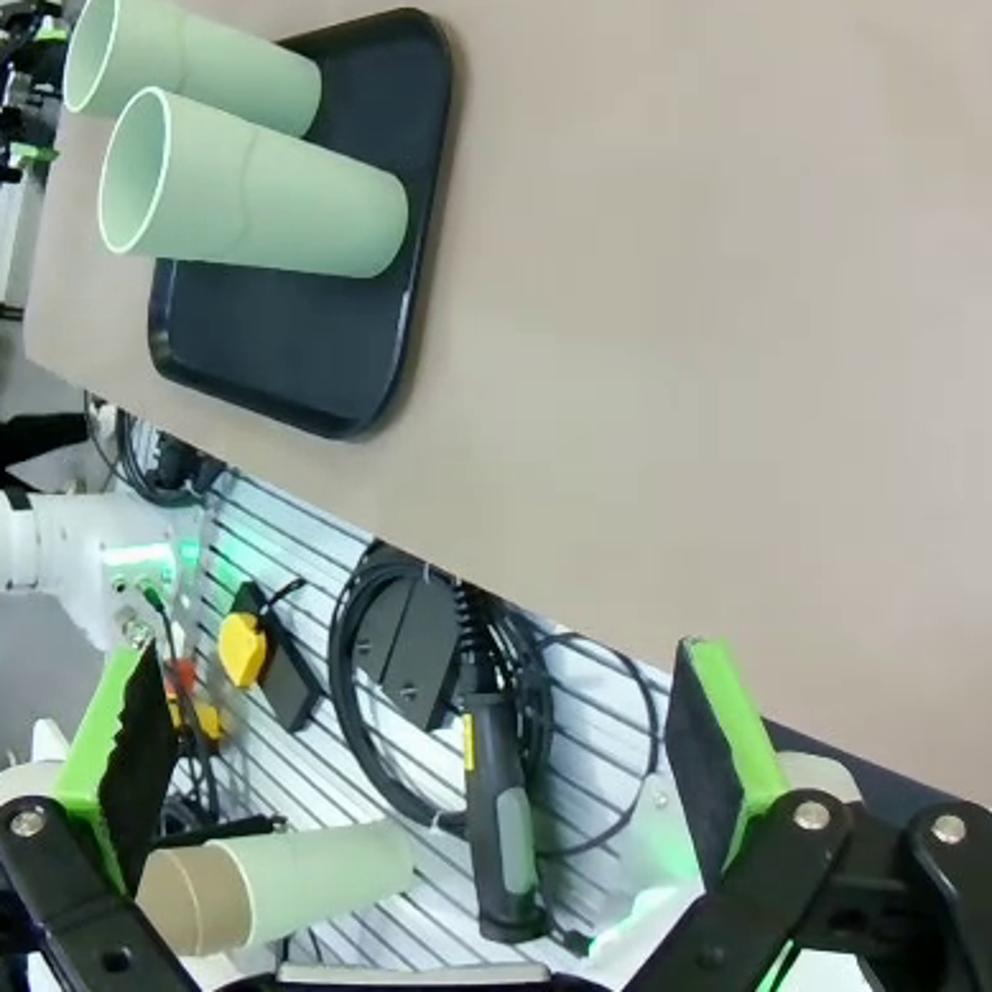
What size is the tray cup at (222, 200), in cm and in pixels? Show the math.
Actual span ≈ 17.1 cm
Opposite edges: (106, 160), (391, 259)
Apparent span = √((391 − 106)² + (259 − 160)²) = 302 px
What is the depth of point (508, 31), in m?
0.475
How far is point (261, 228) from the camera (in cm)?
46.9
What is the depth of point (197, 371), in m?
0.712
